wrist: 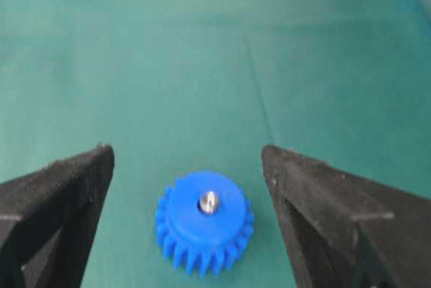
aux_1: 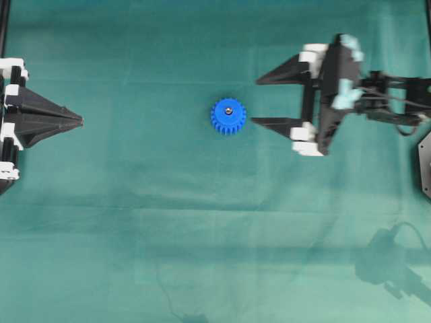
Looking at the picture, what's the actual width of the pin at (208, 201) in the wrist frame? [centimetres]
1.2cm.
